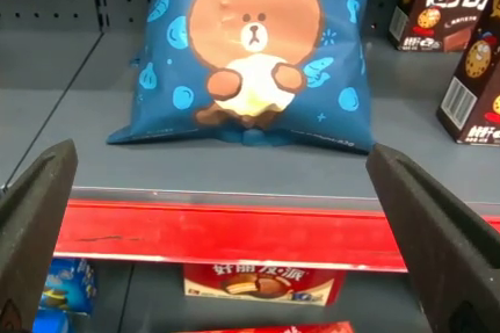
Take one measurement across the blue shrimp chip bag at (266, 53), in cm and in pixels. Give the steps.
Actual size ≈ 14.9 cm
Edge pixels: (140, 53), (362, 53)
Size in pixels = 362 − 140 = 222 px
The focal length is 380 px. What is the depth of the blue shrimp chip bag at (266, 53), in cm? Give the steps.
Distance = focal length × actual size / size in pixels = 380 × 14.9 / 222 = 25.5 cm
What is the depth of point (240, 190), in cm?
24.8
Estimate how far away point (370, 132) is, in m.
0.260
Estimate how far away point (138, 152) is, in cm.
28.0
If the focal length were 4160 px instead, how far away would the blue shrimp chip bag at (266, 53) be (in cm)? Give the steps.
Distance = focal length × actual size / size in pixels = 4160 × 14.9 / 222 = 279.2 cm
